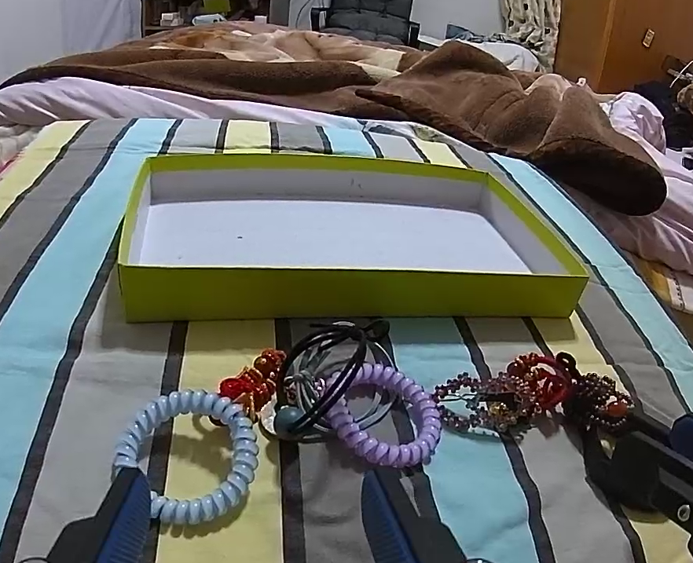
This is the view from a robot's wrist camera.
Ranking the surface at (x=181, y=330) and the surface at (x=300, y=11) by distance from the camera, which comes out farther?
the surface at (x=300, y=11)

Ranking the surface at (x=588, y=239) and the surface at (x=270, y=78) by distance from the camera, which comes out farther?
the surface at (x=270, y=78)

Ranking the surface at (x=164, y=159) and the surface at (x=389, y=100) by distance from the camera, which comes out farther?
the surface at (x=389, y=100)

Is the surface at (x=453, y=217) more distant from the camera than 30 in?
no

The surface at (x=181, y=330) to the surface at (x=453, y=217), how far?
9.6 in

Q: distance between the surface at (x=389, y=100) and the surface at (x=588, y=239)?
18.0 in

